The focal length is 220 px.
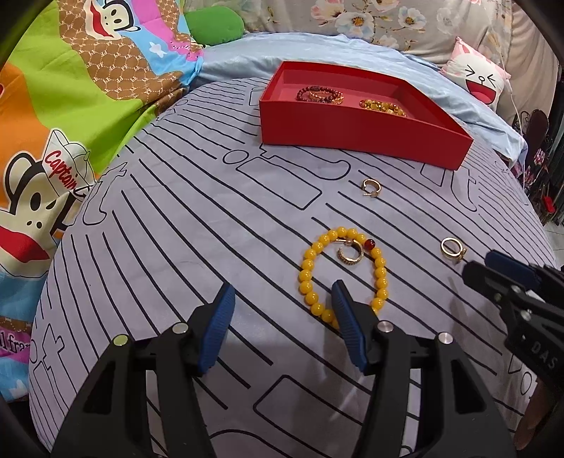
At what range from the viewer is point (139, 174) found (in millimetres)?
191

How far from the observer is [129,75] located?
0.274m

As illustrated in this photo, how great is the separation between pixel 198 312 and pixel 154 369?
0.034 metres

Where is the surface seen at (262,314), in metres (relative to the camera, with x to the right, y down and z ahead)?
(-0.011, 0.049, 0.118)

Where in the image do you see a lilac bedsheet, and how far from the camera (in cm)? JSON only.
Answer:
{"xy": [176, 229], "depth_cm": 15.1}

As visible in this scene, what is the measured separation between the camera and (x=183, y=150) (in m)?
0.214

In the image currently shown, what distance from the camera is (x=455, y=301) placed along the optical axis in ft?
0.375

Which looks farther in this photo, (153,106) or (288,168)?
(153,106)

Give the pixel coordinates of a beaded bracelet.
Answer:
(307, 278)

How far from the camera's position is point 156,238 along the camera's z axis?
0.146 metres

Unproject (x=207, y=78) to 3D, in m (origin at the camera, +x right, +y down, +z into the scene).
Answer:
(-0.185, -0.376, 0.423)

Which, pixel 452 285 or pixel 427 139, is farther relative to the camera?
pixel 427 139

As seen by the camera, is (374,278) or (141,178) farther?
(141,178)

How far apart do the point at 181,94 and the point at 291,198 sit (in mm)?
427

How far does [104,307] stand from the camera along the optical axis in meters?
0.111

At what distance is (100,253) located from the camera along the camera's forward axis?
0.135 m

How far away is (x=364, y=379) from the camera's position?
9.2 cm

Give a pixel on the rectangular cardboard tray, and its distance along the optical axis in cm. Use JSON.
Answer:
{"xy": [353, 132], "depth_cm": 18.8}

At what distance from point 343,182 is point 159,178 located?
17.5 centimetres

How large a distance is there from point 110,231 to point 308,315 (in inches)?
6.96
